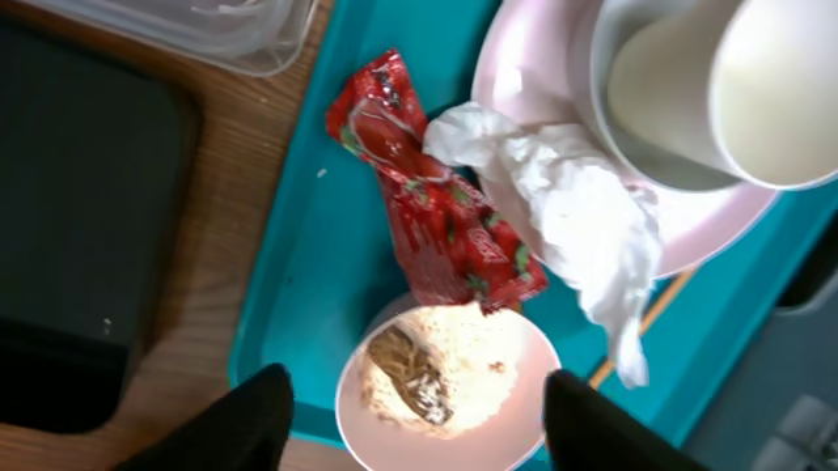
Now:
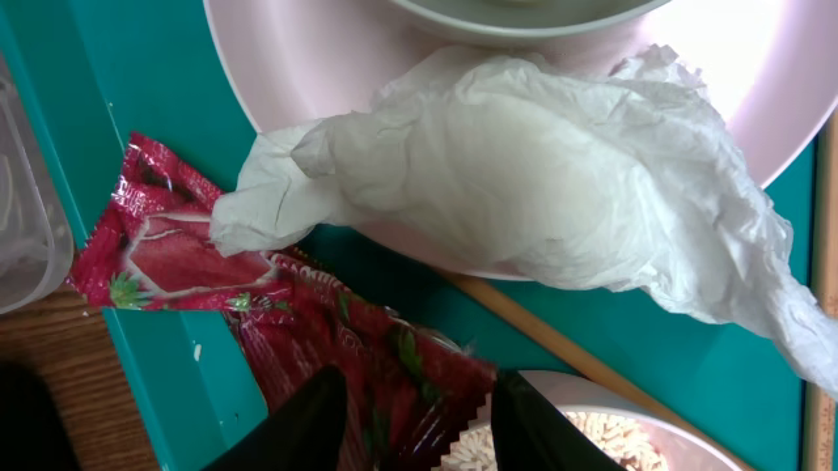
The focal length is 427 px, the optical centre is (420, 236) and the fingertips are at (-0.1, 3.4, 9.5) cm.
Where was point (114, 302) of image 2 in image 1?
[342, 141]
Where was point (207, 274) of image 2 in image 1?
[390, 154]
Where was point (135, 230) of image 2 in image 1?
[357, 102]
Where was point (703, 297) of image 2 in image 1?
[597, 308]
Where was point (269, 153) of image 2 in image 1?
[475, 116]
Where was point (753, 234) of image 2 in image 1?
[638, 293]
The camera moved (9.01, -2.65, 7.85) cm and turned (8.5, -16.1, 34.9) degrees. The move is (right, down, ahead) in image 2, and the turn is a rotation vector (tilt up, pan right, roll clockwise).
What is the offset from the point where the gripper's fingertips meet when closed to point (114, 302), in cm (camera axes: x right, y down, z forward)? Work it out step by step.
In image 1: (342, 141)
Lens distortion: small
Corrected for the turn = (342, 141) rotated by (-8.5, 16.1, -34.9) degrees = (436, 228)
Shift in x = 436 - 114 = 322 px
Pixels from centre = 436 - 420 = 16 px
Depth = (focal length × move right - pixels from centre × move ahead) / shift = (427 × 9.01 - 16 × 7.85) / 322 = (3847.27 - 125.6) / 322 = 3721.67 / 322 = 11.6 cm
Right of the camera = (x - centre x) × depth / focal length = (114 - 420) × 11.6 / 427 = -8.3 cm
Down from the camera = (y - centre y) × depth / focal length = (302 - 236) × 11.6 / 427 = 1.8 cm
From the fingertips = (right, down, depth) - fingertips = (-8.3, 1.8, 11.6) - (-0.1, 3.4, 9.5) = (-8.2, -1.6, 2.1) cm
Is that point where the fingertips would close? no
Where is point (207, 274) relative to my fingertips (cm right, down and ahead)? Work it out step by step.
In image 1: (390, 154)
Lens distortion: small
Corrected for the turn = (390, 154) rotated by (-8.5, 16.1, -34.9) degrees = (481, 211)
Shift in x = 481 - 207 = 274 px
Pixels from centre = 481 - 420 = 61 px
Depth = (focal length × move right - pixels from centre × move ahead) / shift = (427 × 9.01 - 61 × 7.85) / 274 = (3847.27 - 478.85) / 274 = 3368.42 / 274 = 12.3 cm
Right of the camera = (x - centre x) × depth / focal length = (207 - 420) × 12.3 / 427 = -6.1 cm
Down from the camera = (y - centre y) × depth / focal length = (274 - 236) × 12.3 / 427 = 1.1 cm
From the fingertips = (right, down, depth) - fingertips = (-6.1, 1.1, 12.3) - (-0.1, 3.4, 9.5) = (-6.0, -2.3, 2.8) cm
Is that point where the fingertips would close? no
